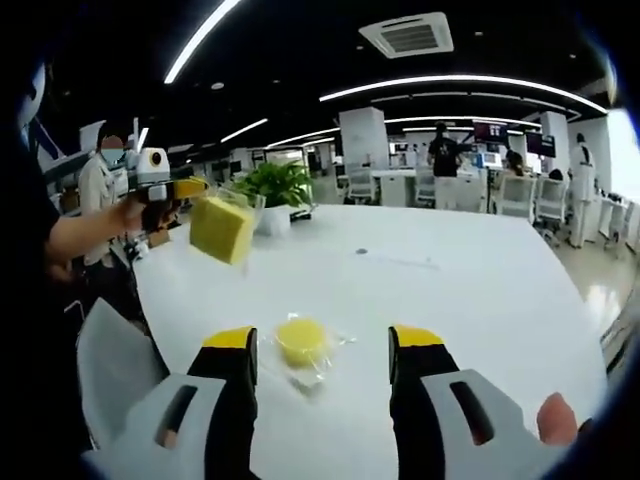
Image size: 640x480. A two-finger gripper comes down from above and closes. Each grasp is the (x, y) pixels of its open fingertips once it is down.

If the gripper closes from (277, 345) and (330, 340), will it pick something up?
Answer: Yes

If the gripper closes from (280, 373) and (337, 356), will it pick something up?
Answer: No

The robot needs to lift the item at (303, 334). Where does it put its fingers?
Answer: [[277, 353], [329, 339]]

